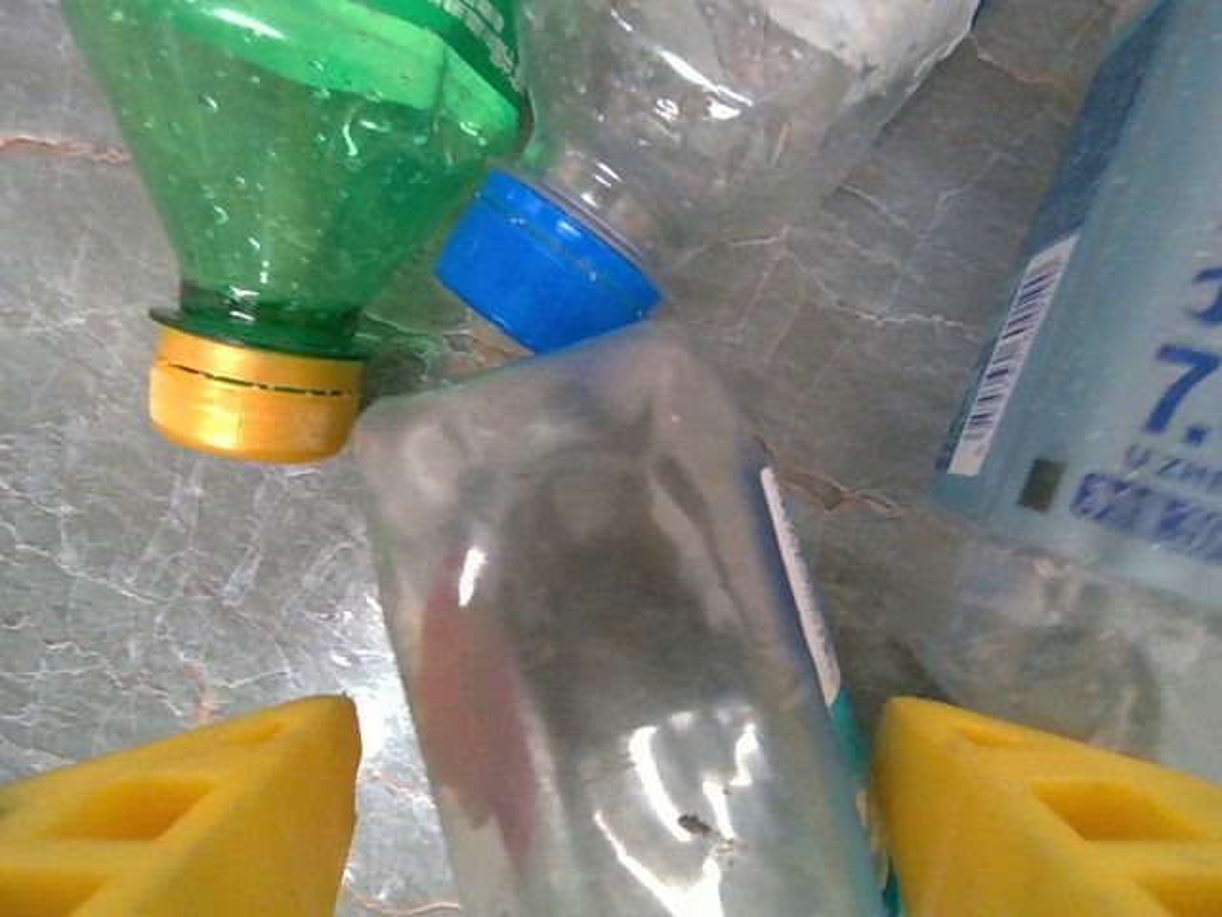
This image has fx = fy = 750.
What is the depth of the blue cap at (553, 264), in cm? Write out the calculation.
Physical size ≈ 1.8 cm
Endpoints: (504, 331), (584, 224)
Size in the image = √((584 - 504)² + (331 - 224)²) = 134 px
Distance from the camera = focal length · physical size / size in the image = 750 · 1.8 / 134 = 10.1 cm
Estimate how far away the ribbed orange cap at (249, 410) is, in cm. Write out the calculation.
Physical size ≈ 1.7 cm
Endpoints: (238, 459), (263, 351)
Size in the image = √((263 - 238)² + (459 - 351)²) = 111 px
Distance from the camera = focal length · physical size / size in the image = 750 · 1.7 / 111 = 11.5 cm
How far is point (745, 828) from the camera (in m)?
0.082
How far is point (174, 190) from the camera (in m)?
0.100
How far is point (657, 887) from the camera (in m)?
0.083
